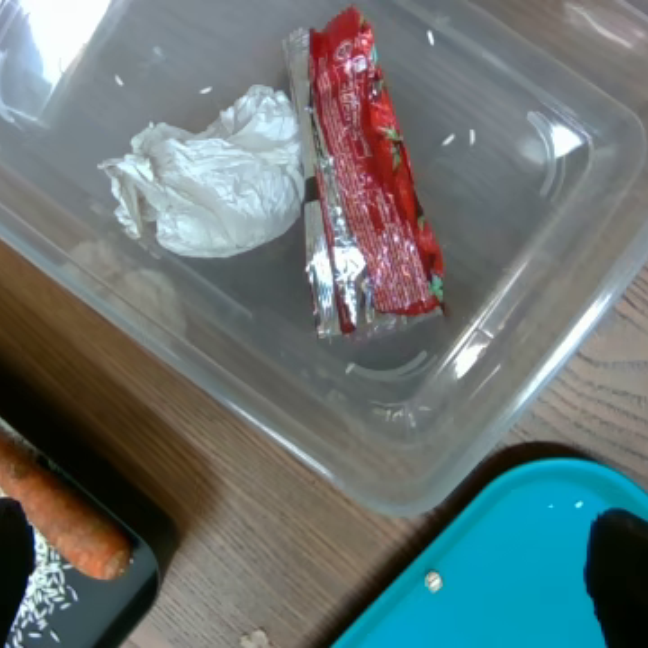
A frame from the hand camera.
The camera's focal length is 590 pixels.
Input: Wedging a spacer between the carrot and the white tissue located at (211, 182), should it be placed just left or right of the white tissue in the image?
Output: Left
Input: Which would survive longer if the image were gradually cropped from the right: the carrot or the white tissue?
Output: The carrot
